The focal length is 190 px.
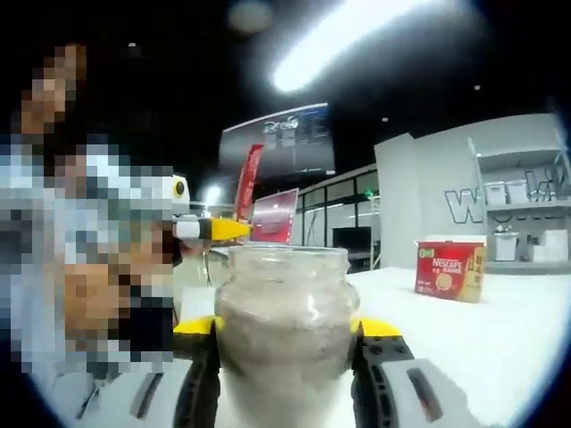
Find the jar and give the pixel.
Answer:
[287, 330]

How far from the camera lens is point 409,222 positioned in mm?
2254

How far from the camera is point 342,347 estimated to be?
0.080 meters

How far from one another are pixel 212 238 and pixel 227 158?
790mm

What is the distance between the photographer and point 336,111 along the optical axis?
6.944ft

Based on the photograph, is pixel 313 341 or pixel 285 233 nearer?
pixel 313 341

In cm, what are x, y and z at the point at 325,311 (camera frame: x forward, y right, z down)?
(7.7, 1.7, 3.5)

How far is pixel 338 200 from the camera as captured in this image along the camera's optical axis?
175.26 inches

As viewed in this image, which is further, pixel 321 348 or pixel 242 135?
pixel 242 135

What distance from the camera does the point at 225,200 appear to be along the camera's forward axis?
519.2 centimetres

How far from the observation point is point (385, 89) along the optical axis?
152.1cm

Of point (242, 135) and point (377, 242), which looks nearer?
point (242, 135)

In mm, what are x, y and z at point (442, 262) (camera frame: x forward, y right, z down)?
(411, 461, 92)

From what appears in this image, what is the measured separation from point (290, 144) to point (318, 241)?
437.2 centimetres

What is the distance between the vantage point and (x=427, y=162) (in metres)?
2.119

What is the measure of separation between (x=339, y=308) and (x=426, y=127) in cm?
321.0

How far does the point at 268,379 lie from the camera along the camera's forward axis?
0.071m

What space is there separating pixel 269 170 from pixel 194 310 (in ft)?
2.060

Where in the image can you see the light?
(332, 39)
